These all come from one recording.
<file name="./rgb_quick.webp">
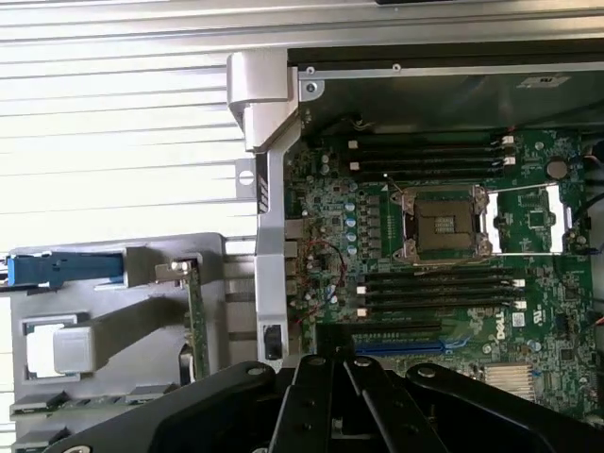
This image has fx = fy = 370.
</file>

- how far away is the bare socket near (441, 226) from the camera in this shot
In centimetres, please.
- 36.2 centimetres
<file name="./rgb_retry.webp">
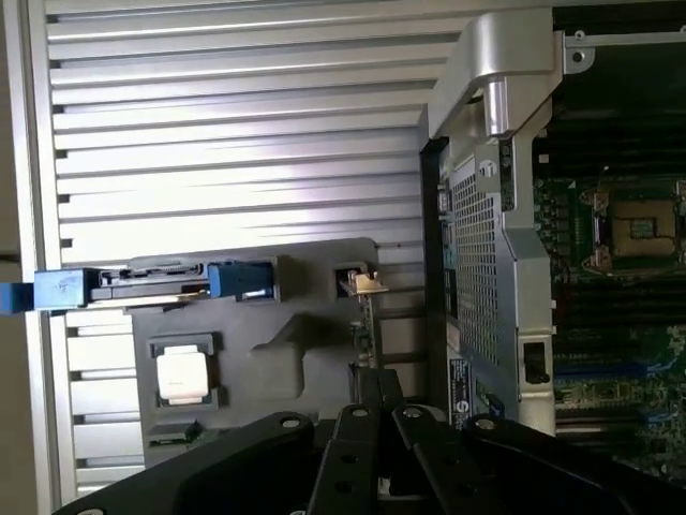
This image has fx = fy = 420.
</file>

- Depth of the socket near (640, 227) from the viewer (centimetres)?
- 34.5 centimetres
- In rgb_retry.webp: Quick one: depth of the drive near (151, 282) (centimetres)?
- 21.5 centimetres
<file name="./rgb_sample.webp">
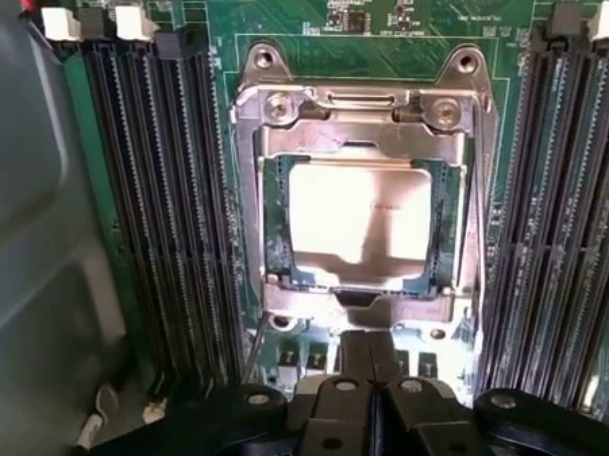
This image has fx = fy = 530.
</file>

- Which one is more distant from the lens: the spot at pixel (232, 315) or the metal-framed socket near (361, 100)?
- the spot at pixel (232, 315)
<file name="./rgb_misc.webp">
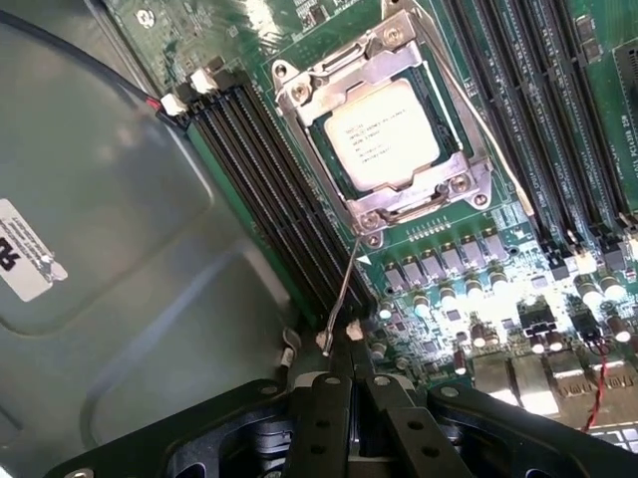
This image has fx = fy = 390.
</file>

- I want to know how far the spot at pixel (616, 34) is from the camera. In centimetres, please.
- 14.6 centimetres
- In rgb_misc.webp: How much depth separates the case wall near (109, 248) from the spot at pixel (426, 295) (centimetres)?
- 6.8 centimetres
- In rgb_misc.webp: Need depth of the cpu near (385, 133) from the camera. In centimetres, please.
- 17.5 centimetres
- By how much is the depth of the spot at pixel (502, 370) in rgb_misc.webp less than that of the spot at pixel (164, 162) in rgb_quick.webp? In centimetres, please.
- 16.8 centimetres
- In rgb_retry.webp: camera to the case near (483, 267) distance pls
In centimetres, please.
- 24.3 centimetres
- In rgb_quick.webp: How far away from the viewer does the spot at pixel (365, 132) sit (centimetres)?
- 36.0 centimetres
